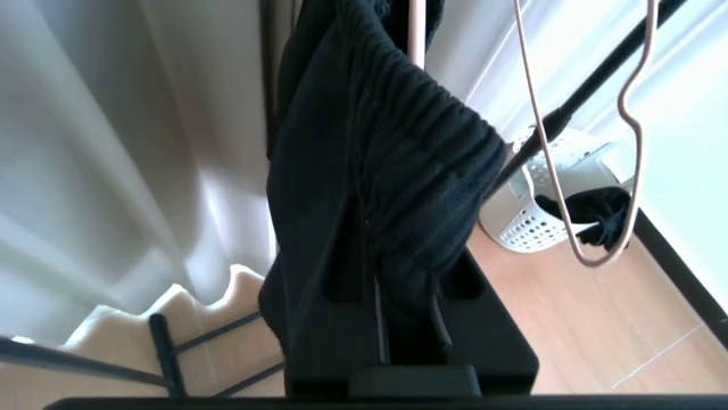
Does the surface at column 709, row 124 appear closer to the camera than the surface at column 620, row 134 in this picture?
Yes
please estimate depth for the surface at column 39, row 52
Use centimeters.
36.6cm
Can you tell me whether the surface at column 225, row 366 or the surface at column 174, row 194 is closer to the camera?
The surface at column 174, row 194
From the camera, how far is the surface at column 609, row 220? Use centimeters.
111.1cm
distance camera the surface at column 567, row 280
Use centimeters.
137.0cm
